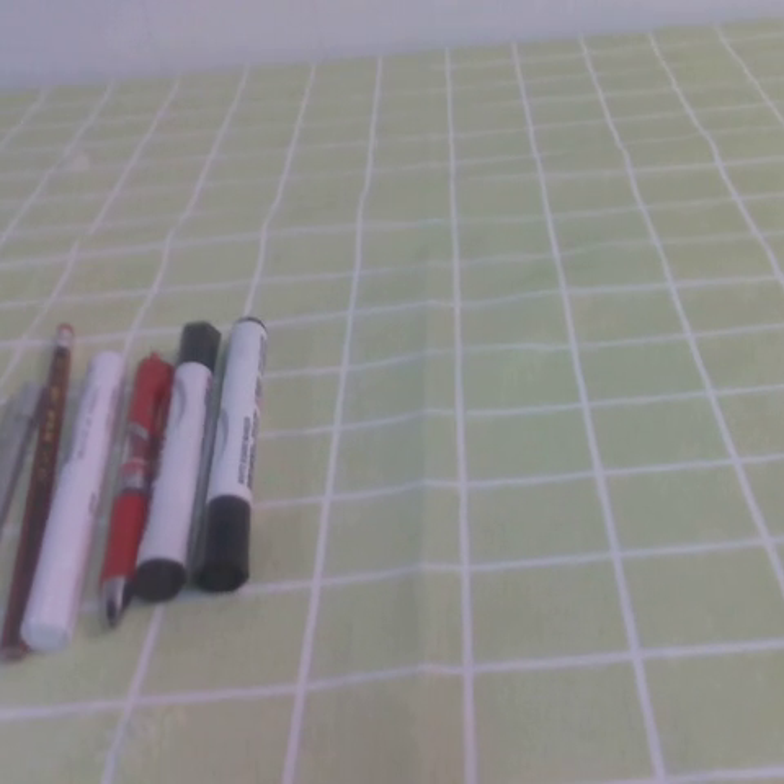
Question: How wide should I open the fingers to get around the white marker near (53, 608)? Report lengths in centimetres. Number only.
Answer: 1.4

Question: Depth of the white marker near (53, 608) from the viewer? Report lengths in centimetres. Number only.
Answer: 29.6

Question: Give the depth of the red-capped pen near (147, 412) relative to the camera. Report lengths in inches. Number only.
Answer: 14.7

